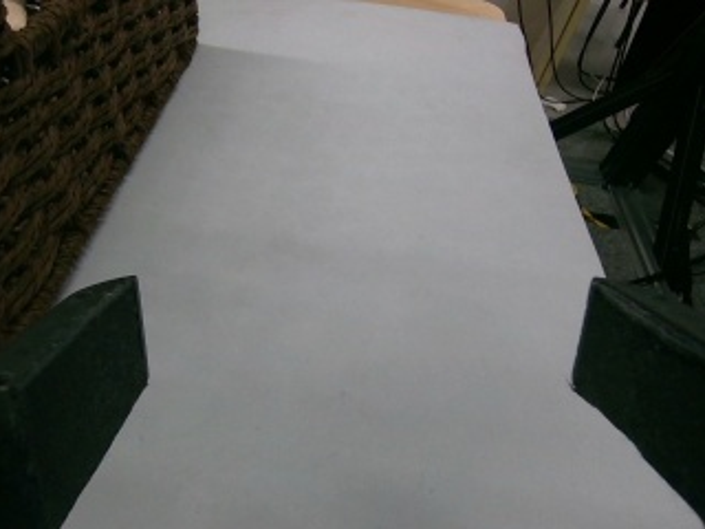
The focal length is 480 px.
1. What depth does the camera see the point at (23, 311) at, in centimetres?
Roughly 13.1 centimetres from the viewpoint.
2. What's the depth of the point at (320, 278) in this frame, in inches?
The camera is 6.9 inches from the point at (320, 278).
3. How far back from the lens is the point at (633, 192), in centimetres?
The depth is 124.3 centimetres.
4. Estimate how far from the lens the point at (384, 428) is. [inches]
Its depth is about 5.6 inches.
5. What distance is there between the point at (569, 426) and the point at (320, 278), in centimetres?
Estimated: 9.3 centimetres.
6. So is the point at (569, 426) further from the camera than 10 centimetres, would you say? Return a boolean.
true
